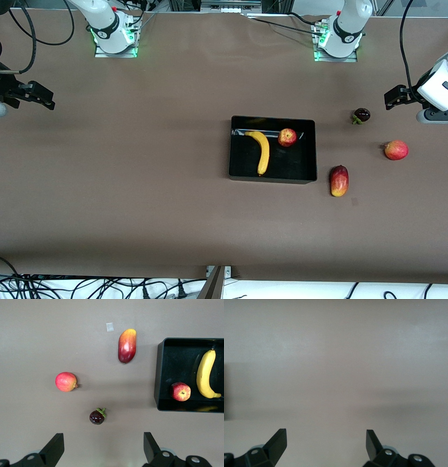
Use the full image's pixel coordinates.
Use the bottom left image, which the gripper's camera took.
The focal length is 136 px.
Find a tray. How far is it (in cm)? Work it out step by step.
Location: (160, 372)
Edges: (188, 412), (189, 338)
Size in the image = sqrt((189 - 188)^2 + (412 - 338)^2) = 74 px
Physical size ≈ 24.2 cm
Distance from the camera = focal length * physical size / size in the image = 136 * 24.2 / 74 = 44.5 cm
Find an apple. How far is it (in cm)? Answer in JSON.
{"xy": [180, 391], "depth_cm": 48.5}
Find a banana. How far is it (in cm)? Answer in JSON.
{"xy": [206, 373], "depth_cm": 49.1}
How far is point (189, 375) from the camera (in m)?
0.53
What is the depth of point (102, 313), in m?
0.50
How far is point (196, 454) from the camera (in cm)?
60.8
